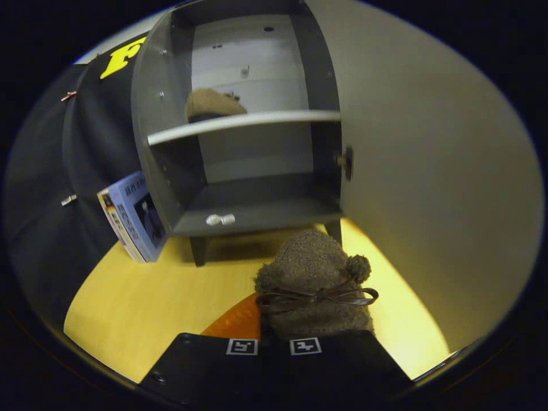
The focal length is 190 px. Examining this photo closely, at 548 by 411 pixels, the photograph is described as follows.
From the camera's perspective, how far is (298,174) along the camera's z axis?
562mm

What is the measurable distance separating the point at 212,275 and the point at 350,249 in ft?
1.02

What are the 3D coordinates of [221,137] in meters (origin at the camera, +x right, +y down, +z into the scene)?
(-0.162, -0.242, 0.532)

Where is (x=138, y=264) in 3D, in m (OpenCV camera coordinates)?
(-0.398, 0.192, 0.416)

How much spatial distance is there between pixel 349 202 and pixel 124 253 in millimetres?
692

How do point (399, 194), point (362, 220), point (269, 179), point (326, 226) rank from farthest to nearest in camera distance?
point (269, 179) > point (326, 226) > point (362, 220) > point (399, 194)

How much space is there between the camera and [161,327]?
231mm

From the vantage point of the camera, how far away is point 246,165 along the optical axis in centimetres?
58.4

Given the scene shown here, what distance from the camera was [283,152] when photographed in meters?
0.57

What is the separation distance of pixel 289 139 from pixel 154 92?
41.9 cm

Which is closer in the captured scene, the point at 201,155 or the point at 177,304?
the point at 177,304

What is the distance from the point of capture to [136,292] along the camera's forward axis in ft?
1.03

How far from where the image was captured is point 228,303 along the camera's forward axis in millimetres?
292

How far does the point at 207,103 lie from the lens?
0.28 m

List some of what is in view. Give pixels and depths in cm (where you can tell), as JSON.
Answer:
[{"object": "shoe cabinet", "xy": [152, 113], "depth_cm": 25.5}, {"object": "blue box", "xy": [134, 220], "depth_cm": 36.9}, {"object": "fuzzy shoe", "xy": [314, 285]}]

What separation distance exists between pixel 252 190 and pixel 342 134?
28.0 centimetres

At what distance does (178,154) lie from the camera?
0.39 metres

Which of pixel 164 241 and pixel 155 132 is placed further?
pixel 164 241
